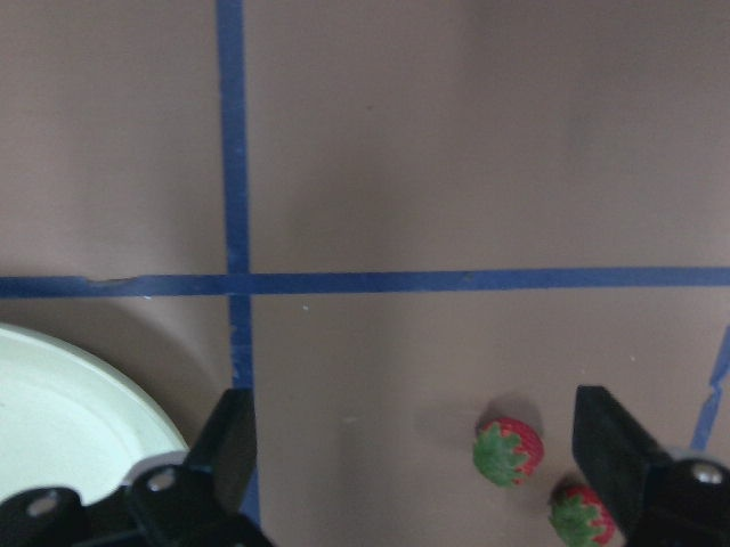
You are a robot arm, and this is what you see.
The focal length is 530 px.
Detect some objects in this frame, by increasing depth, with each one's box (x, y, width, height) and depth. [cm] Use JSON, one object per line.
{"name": "white plate", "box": [0, 324, 186, 180], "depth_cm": 23.5}
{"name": "red strawberry", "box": [473, 417, 71, 70], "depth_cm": 24.3}
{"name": "red strawberry", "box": [550, 485, 66, 62], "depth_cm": 26.9}

